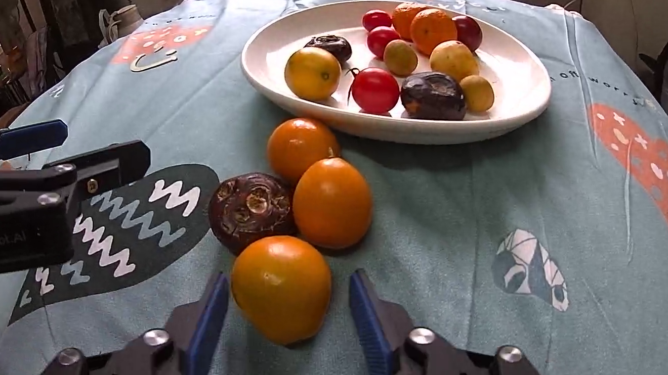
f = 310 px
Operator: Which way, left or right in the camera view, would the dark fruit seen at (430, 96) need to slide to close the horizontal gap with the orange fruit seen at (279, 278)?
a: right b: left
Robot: b: left
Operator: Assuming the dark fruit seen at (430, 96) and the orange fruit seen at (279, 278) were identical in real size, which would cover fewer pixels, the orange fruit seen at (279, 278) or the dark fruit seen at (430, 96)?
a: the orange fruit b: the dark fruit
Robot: b: the dark fruit
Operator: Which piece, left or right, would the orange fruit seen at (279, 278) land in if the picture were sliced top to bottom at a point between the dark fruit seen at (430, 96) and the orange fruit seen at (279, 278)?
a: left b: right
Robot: a: left
